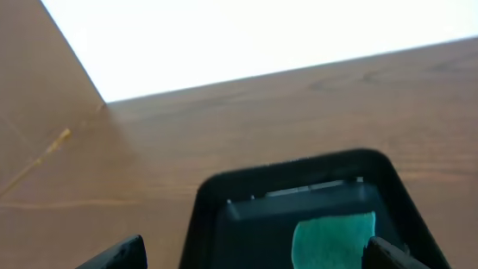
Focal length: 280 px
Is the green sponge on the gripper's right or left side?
Right
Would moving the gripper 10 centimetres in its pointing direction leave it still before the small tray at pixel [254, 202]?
Yep
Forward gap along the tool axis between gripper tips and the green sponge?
10 centimetres
